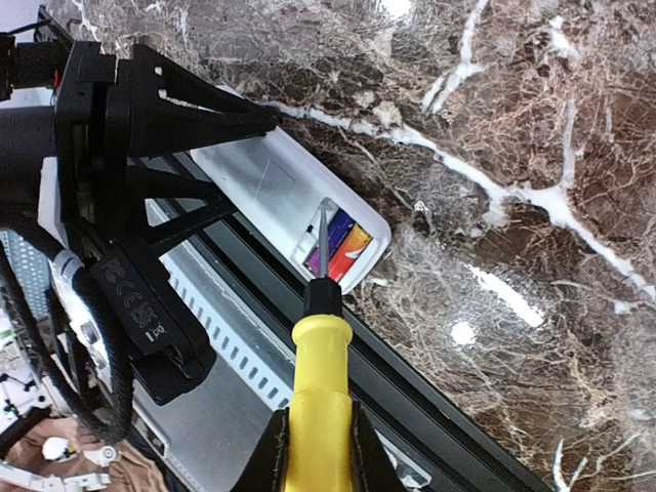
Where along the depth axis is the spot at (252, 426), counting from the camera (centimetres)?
About 28.3 centimetres
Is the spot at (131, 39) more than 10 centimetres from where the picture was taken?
Yes
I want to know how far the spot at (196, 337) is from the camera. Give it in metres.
About 0.099 metres
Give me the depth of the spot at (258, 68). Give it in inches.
About 7.1 inches
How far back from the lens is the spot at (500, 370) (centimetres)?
About 15.3 centimetres
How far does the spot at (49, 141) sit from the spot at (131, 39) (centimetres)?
About 20.3 centimetres
